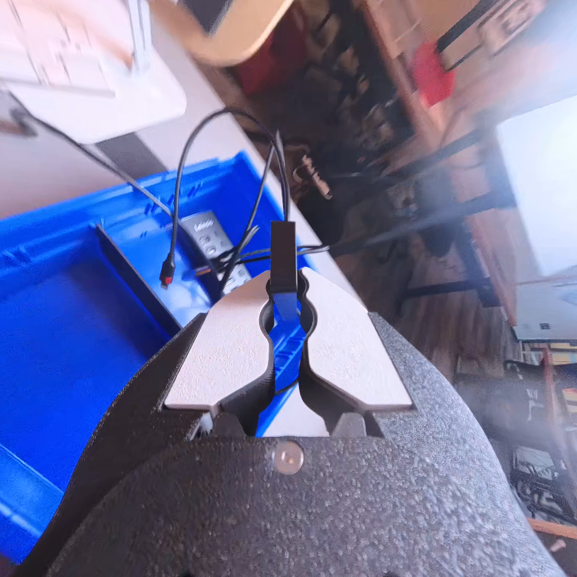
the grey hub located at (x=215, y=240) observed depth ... 28.7 centimetres.
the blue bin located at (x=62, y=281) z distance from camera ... 21.2 centimetres.
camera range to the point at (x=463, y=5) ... 88.9 centimetres.
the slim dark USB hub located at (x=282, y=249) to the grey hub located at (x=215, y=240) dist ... 21.1 centimetres.
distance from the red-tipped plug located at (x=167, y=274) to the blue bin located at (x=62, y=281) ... 9.4 centimetres.
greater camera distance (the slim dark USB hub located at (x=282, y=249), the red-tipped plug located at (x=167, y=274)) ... The red-tipped plug.
